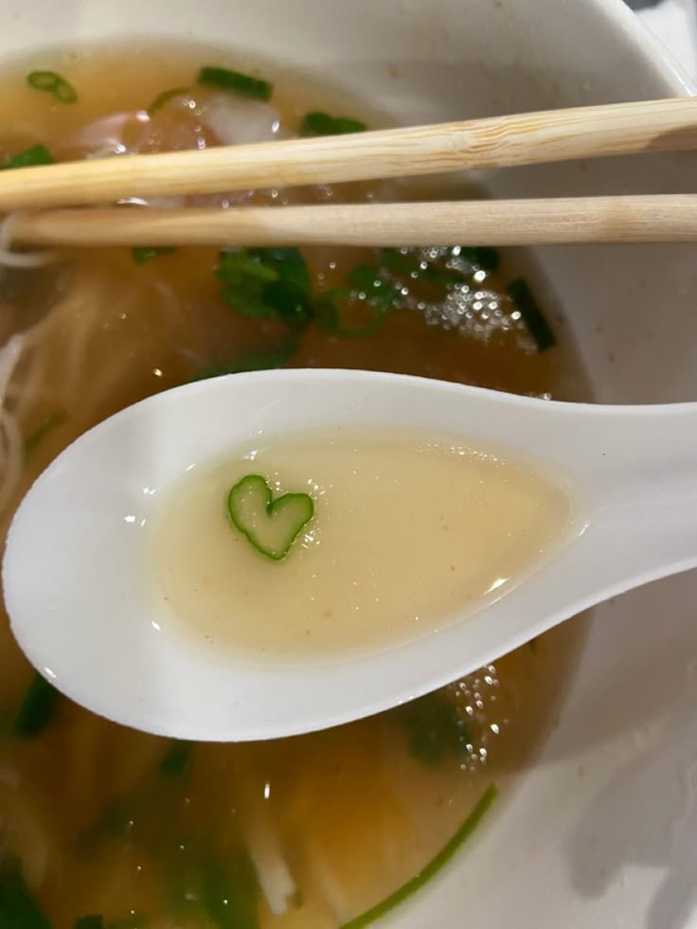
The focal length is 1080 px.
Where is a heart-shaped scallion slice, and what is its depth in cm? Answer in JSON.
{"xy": [268, 515], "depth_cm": 13.5}
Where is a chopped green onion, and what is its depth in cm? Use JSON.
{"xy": [253, 362], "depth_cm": 15.4}
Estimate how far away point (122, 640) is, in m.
0.136
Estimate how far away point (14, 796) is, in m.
0.144
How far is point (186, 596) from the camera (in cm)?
13.8
